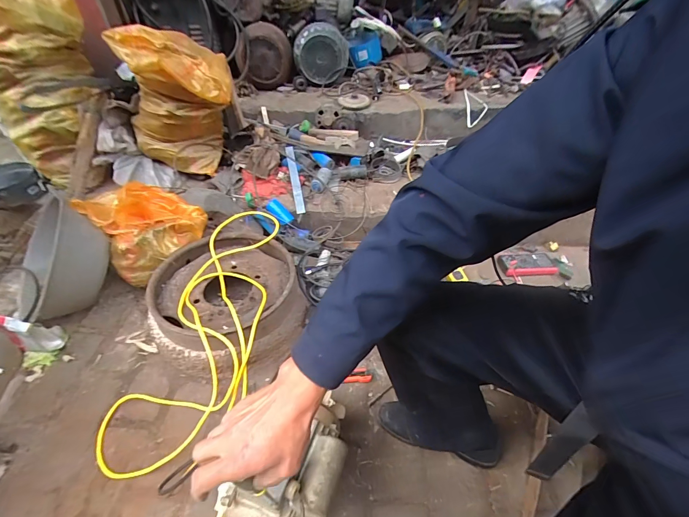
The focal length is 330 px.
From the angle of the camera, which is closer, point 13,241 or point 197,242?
point 197,242

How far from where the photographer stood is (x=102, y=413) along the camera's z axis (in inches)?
31.76

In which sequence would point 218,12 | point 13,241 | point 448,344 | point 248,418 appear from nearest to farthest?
point 248,418 → point 448,344 → point 13,241 → point 218,12

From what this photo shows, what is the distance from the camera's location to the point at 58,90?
1154 mm

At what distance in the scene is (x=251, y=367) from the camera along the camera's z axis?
873 mm

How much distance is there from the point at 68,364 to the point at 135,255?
1.113 ft

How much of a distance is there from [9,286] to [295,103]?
1326 mm

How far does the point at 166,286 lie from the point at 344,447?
68.3 cm

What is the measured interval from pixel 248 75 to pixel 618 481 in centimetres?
191.1

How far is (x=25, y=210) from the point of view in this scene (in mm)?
1304

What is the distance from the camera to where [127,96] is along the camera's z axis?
1344mm

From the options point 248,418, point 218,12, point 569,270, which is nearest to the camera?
point 248,418

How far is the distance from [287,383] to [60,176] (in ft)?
4.619

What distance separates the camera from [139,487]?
2.263 ft

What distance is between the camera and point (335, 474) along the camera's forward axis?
548 millimetres

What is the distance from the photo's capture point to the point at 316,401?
340 millimetres

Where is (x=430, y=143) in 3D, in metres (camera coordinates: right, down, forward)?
(0.384, -0.514, 1.460)

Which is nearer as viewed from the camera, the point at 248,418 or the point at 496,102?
the point at 248,418

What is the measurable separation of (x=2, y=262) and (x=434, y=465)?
159.3 centimetres

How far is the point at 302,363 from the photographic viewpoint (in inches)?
13.26

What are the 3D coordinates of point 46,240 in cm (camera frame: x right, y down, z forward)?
(-92.4, -5.7, 101.6)

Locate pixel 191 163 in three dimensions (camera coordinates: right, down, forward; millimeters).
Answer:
(-589, -365, 1263)

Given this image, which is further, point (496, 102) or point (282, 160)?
point (496, 102)
